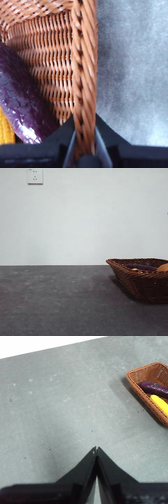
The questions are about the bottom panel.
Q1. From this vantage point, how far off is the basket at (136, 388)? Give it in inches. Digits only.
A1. 21.9

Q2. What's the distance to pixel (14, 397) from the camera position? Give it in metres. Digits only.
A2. 0.608

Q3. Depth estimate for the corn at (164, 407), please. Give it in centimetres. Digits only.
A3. 51.3

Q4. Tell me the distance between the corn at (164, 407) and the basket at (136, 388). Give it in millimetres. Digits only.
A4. 116

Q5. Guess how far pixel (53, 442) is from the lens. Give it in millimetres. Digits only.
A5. 501

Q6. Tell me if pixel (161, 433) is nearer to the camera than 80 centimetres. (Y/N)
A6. Y

